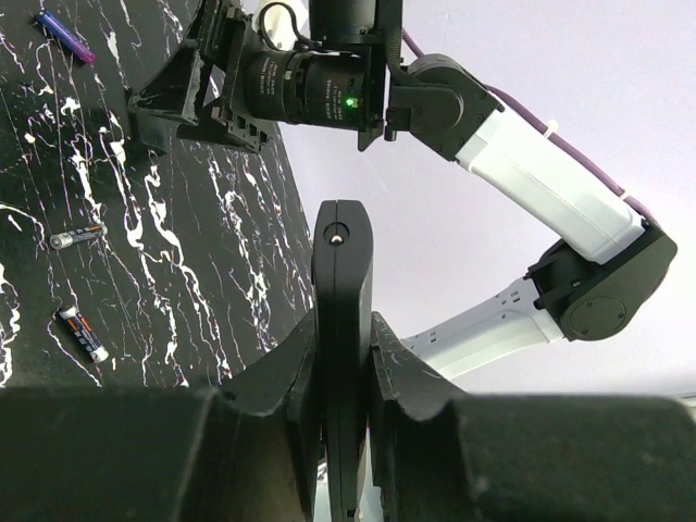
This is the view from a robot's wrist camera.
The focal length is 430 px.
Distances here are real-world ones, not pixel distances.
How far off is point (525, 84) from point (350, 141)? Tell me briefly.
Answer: The estimated distance from point (525, 84) to point (350, 141) is 32.1 cm.
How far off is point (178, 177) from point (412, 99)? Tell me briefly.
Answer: The estimated distance from point (178, 177) to point (412, 99) is 26.0 cm.
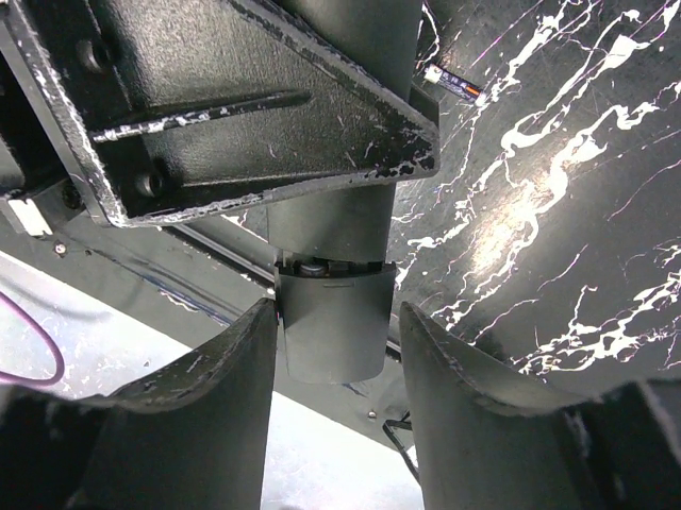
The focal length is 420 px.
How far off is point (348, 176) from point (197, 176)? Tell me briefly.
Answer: The estimated distance from point (348, 176) to point (197, 176) is 4.0 cm.
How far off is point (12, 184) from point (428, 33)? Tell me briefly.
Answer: The estimated distance from point (12, 184) to point (428, 33) is 24.8 cm.
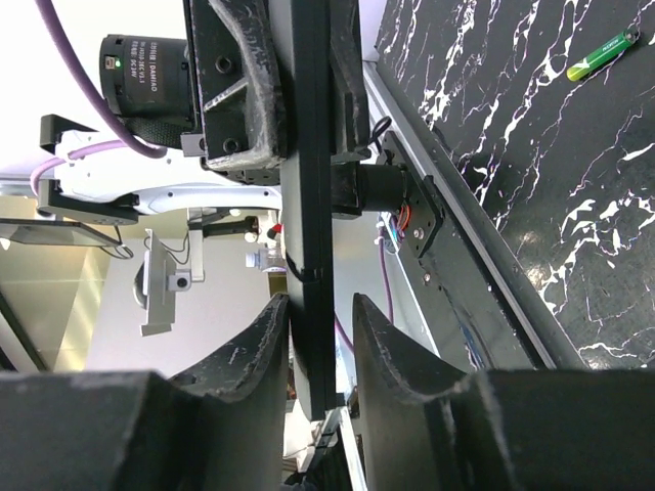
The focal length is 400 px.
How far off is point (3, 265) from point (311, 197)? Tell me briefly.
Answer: The estimated distance from point (3, 265) to point (311, 197) is 373.5 cm.
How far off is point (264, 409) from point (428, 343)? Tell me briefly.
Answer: The estimated distance from point (264, 409) to point (428, 343) is 44.2 cm.
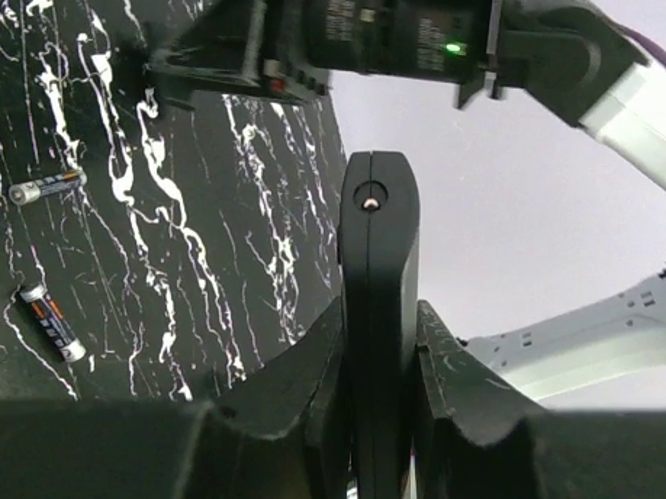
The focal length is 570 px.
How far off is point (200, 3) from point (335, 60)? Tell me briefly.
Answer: The estimated distance from point (200, 3) to point (335, 60) is 19.4 cm.
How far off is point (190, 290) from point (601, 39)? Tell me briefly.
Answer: The estimated distance from point (190, 290) to point (601, 39) is 30.6 cm.
